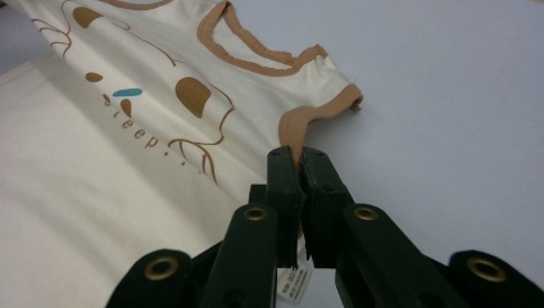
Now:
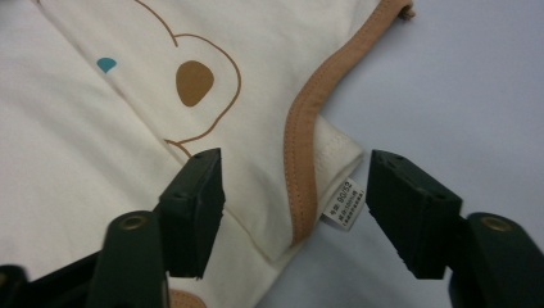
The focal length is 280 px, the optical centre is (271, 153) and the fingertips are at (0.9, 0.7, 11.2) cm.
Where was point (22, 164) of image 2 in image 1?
[19, 258]
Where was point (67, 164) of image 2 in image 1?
[61, 256]
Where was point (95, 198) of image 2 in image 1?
[84, 287]
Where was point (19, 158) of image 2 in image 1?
[17, 252]
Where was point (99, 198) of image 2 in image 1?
[88, 287]
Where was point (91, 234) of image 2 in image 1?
out of view
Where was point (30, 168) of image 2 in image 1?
[26, 261]
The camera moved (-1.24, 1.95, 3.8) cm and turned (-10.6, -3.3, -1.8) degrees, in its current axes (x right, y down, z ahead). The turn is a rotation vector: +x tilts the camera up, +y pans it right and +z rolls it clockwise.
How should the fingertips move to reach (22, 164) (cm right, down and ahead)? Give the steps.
In image 1: (19, 258)
Lens distortion: small
Corrected for the turn = (19, 258) rotated by (10.6, 3.3, 1.8) degrees = (55, 192)
Parallax in x = 55 - 22 = 33 px
Pixels from centre = 55 - 271 = -216 px
Depth = (focal length * move right - pixels from centre * move ahead) / parallax = (280 * (-1.24) - (-216) * 3.8) / 33 = (-347.2 - (-820.8)) / 33 = 473.6 / 33 = 14.4 cm
Right of the camera ~ -13.0 cm
Down from the camera ~ 0.6 cm
Offset = (right, down, depth) - fingertips = (-13.0, 0.6, 14.4) - (0.9, 0.7, 11.2) = (-13.9, -0.1, 3.2) cm
Between the fingers? no
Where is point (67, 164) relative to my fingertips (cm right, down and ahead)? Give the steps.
In image 1: (61, 256)
Lens distortion: small
Corrected for the turn = (61, 256) rotated by (10.6, 3.3, 1.8) degrees = (92, 192)
Parallax in y = 192 - 164 = 28 px
Pixels from centre = 192 - 153 = 39 px
Depth = (focal length * move down - pixels from centre * move ahead) / parallax = (280 * 1.95 - 39 * 3.8) / 28 = (546 - 148.2) / 28 = 397.8 / 28 = 14.2 cm
Right of the camera ~ -10.5 cm
Down from the camera ~ 0.6 cm
Offset = (right, down, depth) - fingertips = (-10.5, 0.6, 14.2) - (0.9, 0.7, 11.2) = (-11.4, -0.1, 3.0) cm
Between the fingers? no
